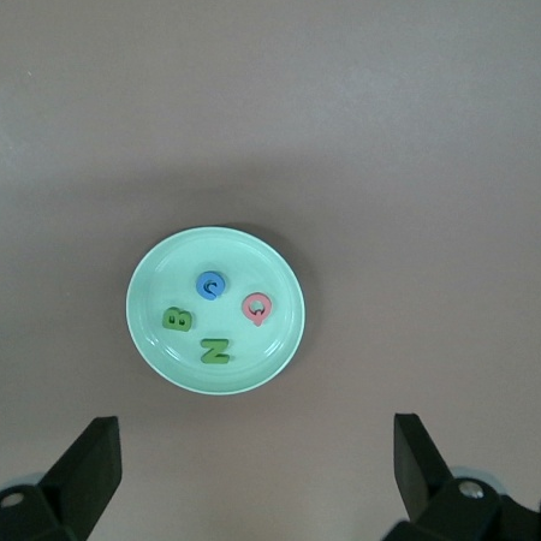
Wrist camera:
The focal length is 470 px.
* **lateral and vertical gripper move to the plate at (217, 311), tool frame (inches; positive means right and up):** [-2.7, -2.0]
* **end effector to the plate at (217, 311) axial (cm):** 37.3
